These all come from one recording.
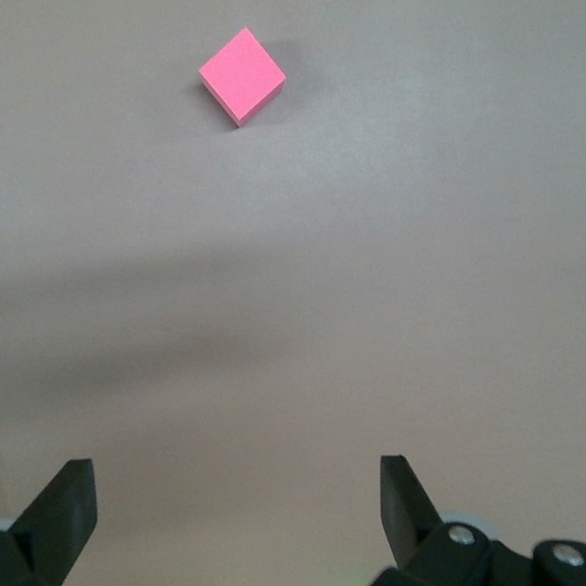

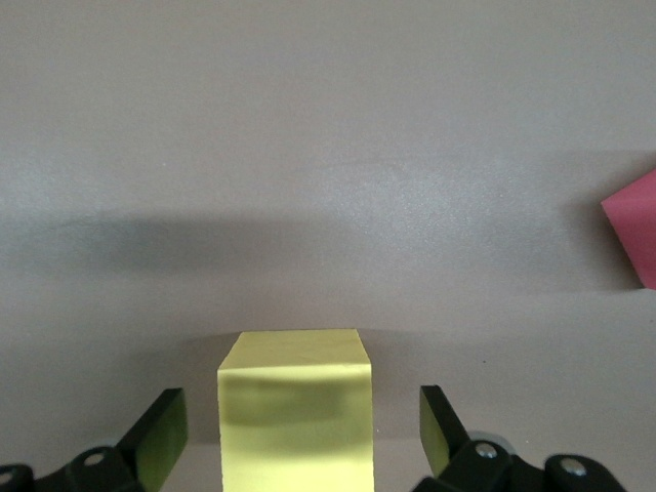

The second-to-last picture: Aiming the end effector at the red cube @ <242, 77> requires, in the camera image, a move up.
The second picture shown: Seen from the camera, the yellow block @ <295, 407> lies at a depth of 0.149 metres.
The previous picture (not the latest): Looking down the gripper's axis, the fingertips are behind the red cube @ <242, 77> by 0.315 metres.
